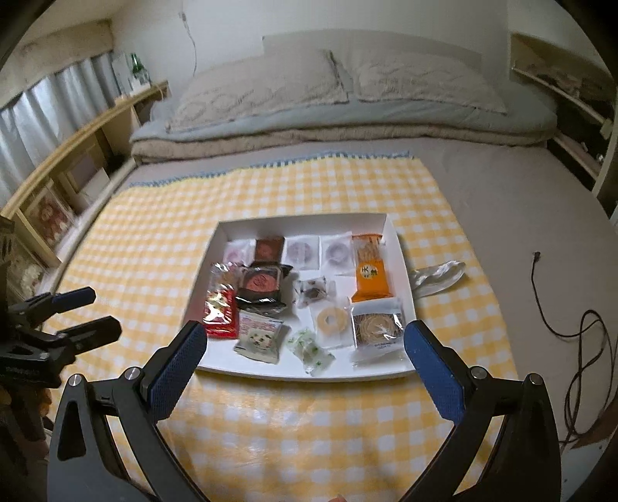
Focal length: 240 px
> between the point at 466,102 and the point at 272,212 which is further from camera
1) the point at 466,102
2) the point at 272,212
1)
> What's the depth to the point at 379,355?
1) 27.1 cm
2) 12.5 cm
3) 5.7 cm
1)
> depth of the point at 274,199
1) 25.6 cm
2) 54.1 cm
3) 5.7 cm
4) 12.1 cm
2)
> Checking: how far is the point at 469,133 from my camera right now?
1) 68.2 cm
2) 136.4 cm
1)
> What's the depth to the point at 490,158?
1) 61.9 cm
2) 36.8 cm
1)
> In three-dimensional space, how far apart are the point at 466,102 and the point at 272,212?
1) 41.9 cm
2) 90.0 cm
2)
